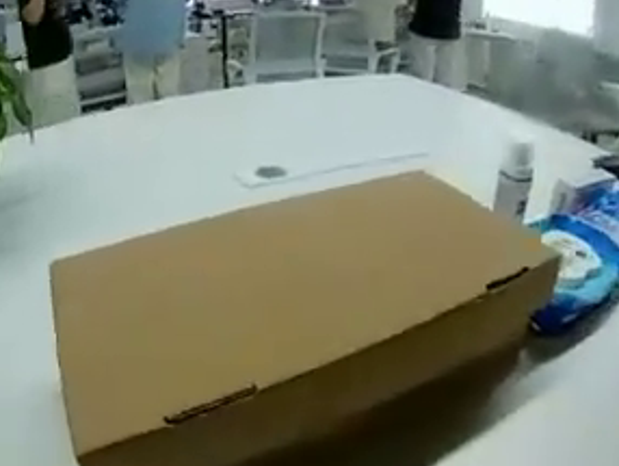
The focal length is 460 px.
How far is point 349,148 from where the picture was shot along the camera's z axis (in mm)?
705

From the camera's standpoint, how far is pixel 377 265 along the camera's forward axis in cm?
26.0

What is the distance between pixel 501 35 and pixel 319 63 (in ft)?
8.313

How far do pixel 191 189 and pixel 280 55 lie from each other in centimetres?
223.8

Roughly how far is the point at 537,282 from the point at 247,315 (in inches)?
7.25

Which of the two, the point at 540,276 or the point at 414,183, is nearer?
the point at 540,276

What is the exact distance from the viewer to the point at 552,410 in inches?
10.52

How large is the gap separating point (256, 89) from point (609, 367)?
0.991m

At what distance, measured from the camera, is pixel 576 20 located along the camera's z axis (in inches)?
149.56

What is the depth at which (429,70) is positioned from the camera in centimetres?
345.8

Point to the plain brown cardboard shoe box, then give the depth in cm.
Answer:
[297, 339], 20.9 cm

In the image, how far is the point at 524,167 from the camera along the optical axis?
0.402 meters

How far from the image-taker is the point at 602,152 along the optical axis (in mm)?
788

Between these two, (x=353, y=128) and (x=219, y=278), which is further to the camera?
(x=353, y=128)

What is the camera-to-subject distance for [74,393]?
0.575ft

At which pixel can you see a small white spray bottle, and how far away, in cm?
(514, 176), 40.6 cm

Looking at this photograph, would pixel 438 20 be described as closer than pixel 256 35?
No

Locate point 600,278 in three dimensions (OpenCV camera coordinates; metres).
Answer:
(0.263, 0.035, 0.351)

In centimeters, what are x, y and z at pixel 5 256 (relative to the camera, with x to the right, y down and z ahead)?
(-34.6, 2.0, 43.7)
